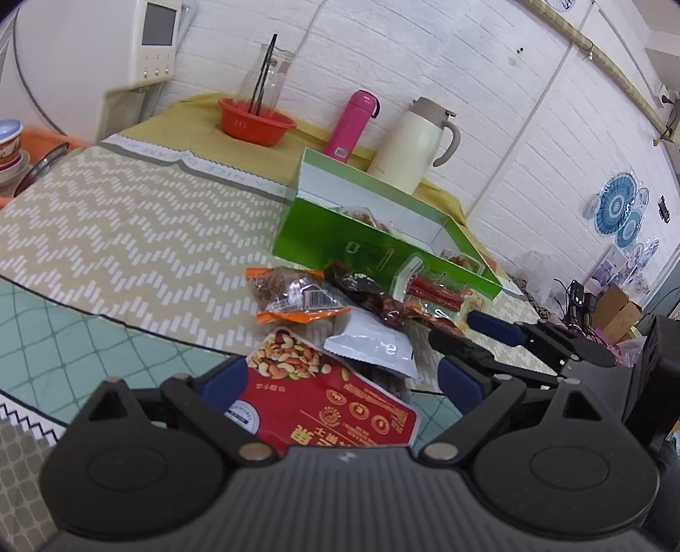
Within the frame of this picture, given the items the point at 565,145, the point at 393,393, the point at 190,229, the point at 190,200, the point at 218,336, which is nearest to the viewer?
the point at 218,336

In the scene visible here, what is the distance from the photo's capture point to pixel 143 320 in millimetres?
184

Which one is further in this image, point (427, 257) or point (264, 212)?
point (264, 212)

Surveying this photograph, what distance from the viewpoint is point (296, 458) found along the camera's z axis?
57 millimetres

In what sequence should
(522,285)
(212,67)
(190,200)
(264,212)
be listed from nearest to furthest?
(190,200), (264,212), (212,67), (522,285)

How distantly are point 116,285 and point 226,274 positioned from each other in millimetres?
98

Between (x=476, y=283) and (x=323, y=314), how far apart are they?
0.720 ft

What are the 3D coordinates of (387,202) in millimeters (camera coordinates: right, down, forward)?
(61, -133, 514)

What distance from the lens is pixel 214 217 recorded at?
12.63 inches

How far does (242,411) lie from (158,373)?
0.059 meters

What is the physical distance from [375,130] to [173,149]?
1.746 ft

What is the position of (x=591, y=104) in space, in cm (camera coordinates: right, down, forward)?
(84.2, -62.1, 72.7)

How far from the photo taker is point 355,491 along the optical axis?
48mm

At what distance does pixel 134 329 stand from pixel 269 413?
0.108 metres

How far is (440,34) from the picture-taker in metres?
0.607

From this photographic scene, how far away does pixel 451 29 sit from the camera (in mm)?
598

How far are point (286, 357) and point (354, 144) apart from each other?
0.631m

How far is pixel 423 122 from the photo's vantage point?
664 mm

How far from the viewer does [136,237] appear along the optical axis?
0.777 ft

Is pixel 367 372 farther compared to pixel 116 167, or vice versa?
pixel 116 167

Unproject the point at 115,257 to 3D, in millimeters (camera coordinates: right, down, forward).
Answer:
(-194, -20, 207)

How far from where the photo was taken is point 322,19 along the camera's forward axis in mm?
561

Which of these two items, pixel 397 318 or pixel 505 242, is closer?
pixel 397 318
